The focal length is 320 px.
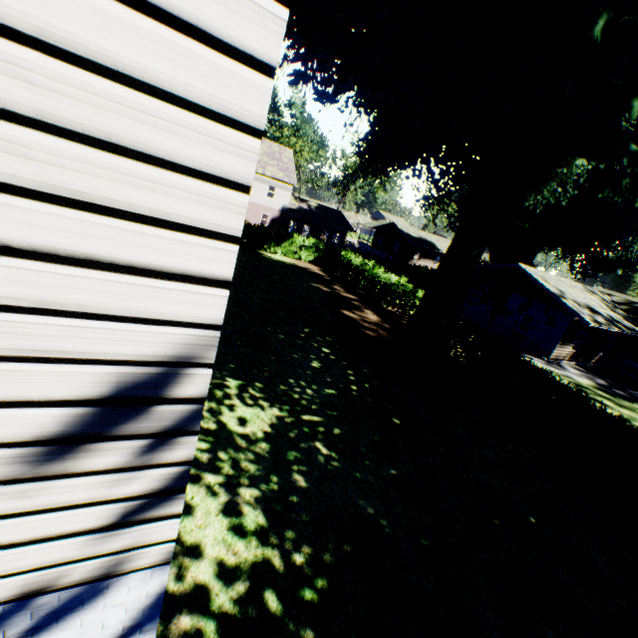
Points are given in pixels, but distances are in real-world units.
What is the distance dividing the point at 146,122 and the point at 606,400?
83.2 ft

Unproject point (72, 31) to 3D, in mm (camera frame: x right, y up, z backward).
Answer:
(-574, 669, -742)

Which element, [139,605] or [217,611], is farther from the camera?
[217,611]

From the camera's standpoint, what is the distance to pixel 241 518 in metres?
5.64

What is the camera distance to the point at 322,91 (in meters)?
7.89

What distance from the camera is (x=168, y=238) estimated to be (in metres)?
1.00

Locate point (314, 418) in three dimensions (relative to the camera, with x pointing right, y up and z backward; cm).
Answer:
(-13, -277, -891)

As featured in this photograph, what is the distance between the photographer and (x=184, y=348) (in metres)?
1.18

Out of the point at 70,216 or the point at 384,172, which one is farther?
the point at 384,172

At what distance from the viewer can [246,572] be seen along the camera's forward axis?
488 cm

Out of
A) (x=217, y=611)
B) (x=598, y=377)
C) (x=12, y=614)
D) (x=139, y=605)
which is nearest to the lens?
(x=12, y=614)

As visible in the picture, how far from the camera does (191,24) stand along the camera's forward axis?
820 millimetres

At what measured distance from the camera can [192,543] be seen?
5031 millimetres

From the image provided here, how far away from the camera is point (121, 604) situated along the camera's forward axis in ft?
5.27

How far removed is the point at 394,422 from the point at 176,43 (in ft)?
33.7

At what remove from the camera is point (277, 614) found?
451cm

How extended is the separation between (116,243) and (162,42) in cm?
54

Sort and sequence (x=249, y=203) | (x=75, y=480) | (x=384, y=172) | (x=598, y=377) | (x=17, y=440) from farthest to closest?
(x=249, y=203) → (x=598, y=377) → (x=384, y=172) → (x=75, y=480) → (x=17, y=440)

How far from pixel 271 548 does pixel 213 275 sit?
229 inches

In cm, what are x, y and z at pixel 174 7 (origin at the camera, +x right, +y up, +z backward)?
(-36, 78, -79)

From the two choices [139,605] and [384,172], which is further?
[384,172]

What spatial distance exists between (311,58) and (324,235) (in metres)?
37.9

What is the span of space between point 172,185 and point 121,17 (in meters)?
0.38
